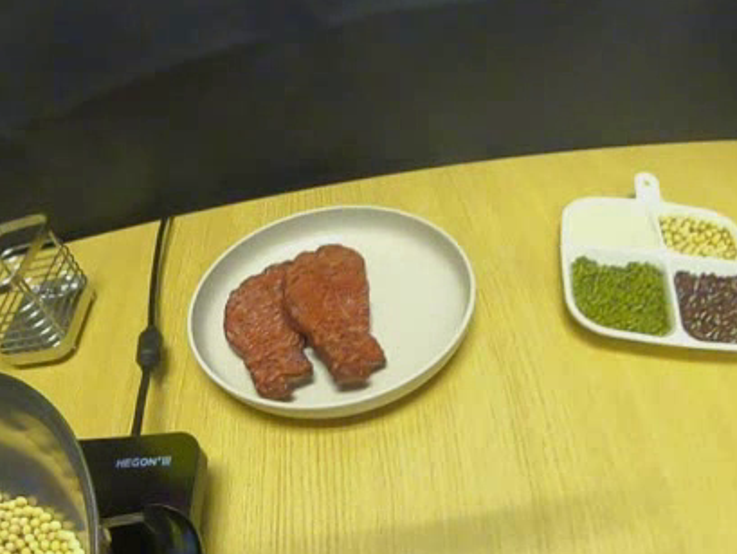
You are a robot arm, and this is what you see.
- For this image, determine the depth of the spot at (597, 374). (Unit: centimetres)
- 35.0 centimetres
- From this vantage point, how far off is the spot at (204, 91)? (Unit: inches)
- 19.6 inches
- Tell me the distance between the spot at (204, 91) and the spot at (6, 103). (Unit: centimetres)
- 19.5 centimetres
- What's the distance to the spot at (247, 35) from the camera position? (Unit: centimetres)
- 47.0 centimetres
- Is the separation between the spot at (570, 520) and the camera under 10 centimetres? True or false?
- false
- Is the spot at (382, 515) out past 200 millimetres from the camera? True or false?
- true
